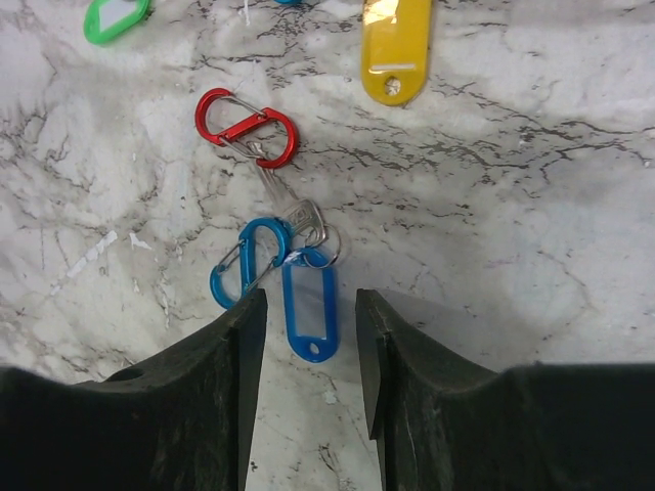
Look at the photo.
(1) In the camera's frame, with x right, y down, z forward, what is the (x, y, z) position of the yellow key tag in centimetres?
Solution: (2.1, -7.1, 12.8)
